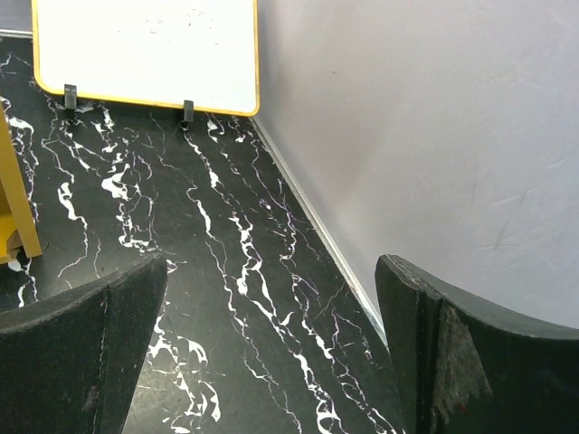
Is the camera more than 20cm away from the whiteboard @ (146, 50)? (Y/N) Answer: Y
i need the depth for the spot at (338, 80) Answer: About 47.7cm.
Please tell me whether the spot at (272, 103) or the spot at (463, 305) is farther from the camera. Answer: The spot at (272, 103).
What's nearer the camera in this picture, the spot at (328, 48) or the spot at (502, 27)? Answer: The spot at (502, 27), it seems.
